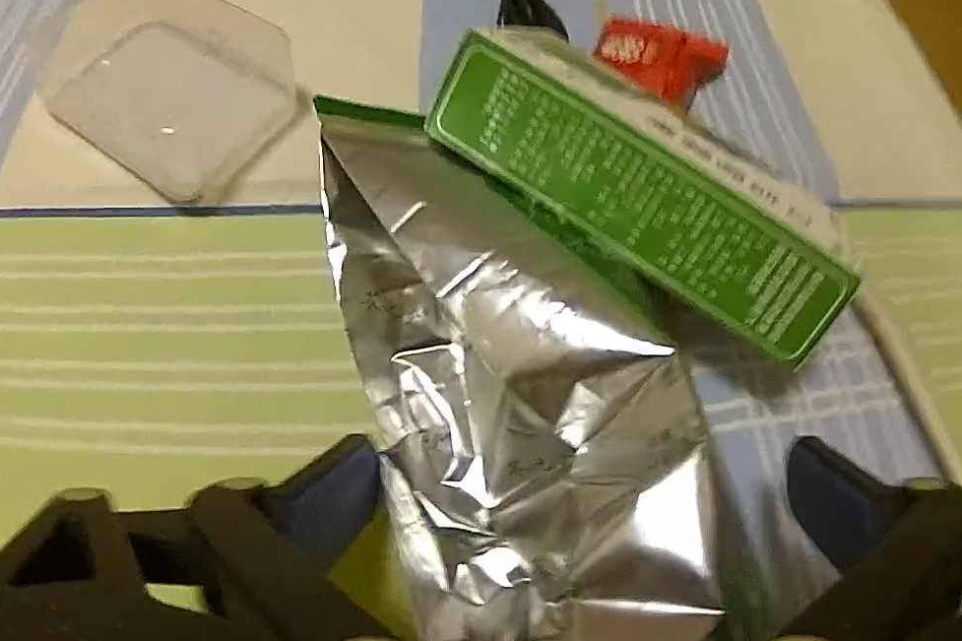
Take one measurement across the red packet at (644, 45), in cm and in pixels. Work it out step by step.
True size ≈ 4.4 cm
Opposite edges: (605, 24), (710, 81)
Size in the image = √((710 - 605)² + (81 - 24)²) = 119 px
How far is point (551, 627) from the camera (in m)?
0.12
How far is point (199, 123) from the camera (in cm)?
20.9
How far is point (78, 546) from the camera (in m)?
0.07
